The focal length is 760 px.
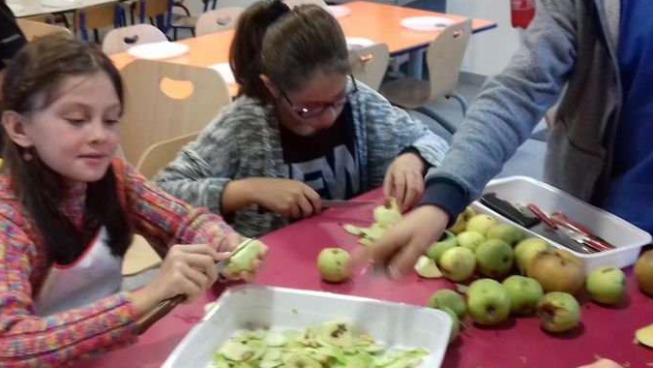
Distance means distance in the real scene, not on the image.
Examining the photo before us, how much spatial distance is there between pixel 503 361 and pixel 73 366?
0.63 m

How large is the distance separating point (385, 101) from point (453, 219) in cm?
87

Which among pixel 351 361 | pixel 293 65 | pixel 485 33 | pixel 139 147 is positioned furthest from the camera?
pixel 485 33

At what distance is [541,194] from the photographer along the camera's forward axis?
1.54 meters

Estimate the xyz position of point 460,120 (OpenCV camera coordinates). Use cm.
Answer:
(85, -40, 483)

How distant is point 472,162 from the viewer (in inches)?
48.6

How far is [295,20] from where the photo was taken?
5.69ft

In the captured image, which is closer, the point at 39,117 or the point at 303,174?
the point at 39,117

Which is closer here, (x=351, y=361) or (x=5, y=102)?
(x=351, y=361)

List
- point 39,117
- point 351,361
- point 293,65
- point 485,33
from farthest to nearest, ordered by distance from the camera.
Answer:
point 485,33 > point 293,65 > point 39,117 > point 351,361

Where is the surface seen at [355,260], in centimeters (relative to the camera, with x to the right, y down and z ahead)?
(5, 14, 136)

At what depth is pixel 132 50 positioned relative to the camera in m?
3.37

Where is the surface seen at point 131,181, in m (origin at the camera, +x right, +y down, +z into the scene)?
(-0.40, 0.00, 1.56)

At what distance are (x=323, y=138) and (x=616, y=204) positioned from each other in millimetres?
717

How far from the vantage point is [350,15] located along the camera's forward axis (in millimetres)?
4084

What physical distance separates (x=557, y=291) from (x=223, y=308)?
1.77 feet

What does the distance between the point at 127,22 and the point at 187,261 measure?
5667mm

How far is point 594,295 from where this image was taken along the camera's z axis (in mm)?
1240

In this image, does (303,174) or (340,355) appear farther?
(303,174)

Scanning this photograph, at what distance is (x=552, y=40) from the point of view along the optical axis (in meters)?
1.38

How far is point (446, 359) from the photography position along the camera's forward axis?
112 centimetres

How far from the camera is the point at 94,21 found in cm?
499

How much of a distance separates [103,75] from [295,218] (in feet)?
1.60
